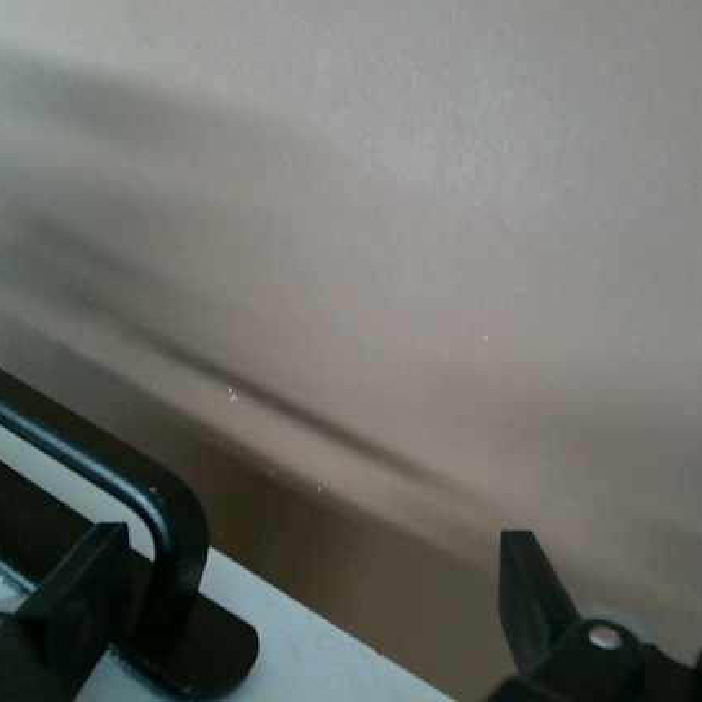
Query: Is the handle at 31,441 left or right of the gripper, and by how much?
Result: left 6.4 centimetres
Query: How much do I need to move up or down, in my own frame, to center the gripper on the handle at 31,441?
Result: up 3.3 centimetres
